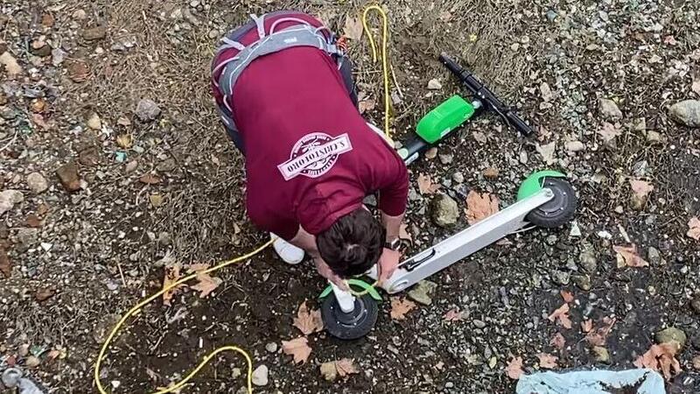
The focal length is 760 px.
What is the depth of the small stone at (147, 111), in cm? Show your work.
Edge pixels: (138, 101), (155, 118)
Physical size: about 11.9 cm
Size in the image = sqrt((155 - 138)^2 + (118 - 101)^2) = 24 px
Distance = focal length * physical size / size in the image = 760 * 11.9 / 24 = 376.8 cm
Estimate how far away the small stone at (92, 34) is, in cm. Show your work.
Edge pixels: (82, 35), (106, 32)
Physical size: about 13.1 cm
Size in the image = sqrt((106 - 82)^2 + (35 - 32)^2) = 24 px
Distance = focal length * physical size / size in the image = 760 * 13.1 / 24 = 414.8 cm
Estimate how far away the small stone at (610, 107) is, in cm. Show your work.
Edge pixels: (599, 110), (620, 110)
Physical size: about 11.2 cm
Size in the image = 620 - 599 = 21 px
Distance = focal length * physical size / size in the image = 760 * 11.2 / 21 = 405.3 cm
